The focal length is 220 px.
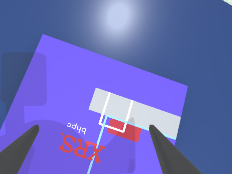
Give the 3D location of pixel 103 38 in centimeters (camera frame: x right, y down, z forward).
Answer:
(-1.2, -4.9, 23.0)

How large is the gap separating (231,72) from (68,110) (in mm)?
177

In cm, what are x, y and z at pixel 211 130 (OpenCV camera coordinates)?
(9.4, 4.3, 22.4)

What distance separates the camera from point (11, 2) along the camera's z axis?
8.72 inches

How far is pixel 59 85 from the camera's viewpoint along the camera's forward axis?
0.640 feet

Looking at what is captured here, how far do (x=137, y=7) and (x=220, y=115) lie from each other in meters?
0.14

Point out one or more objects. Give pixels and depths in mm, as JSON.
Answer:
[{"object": "book", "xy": [89, 132], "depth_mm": 189}]

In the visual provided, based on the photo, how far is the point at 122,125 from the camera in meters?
0.20

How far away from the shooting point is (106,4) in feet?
0.79

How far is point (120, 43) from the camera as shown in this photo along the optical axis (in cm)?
23.2

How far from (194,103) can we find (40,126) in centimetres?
15.0

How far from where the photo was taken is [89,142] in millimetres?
186

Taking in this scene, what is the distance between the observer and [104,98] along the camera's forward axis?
0.20 metres

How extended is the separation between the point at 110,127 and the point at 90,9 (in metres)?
0.12

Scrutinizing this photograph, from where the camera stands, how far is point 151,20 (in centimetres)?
24.6
